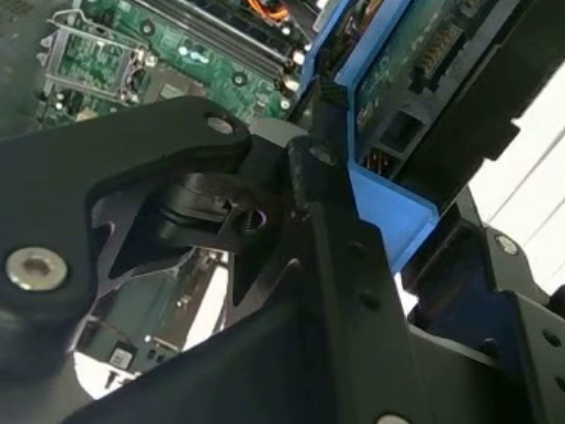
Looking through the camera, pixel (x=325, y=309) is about 3 inches away.
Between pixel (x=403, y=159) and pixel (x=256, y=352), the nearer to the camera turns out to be pixel (x=256, y=352).
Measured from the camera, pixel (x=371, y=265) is 4 inches away.
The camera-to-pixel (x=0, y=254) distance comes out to 3 inches.
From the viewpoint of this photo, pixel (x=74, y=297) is 3 inches away.
